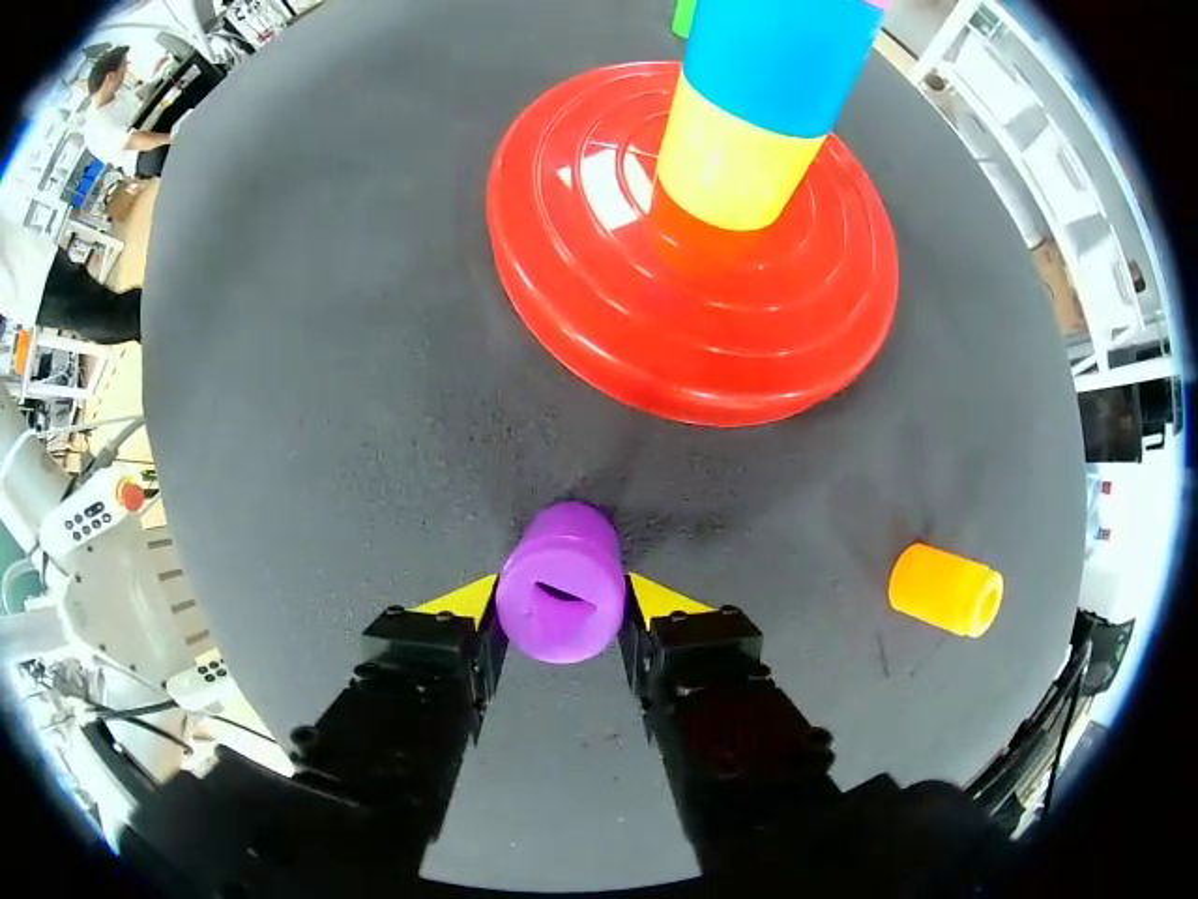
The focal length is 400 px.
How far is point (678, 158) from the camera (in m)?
0.092
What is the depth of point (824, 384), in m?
0.108
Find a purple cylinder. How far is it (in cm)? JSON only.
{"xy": [560, 583], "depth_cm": 8.4}
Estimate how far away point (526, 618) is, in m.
0.081
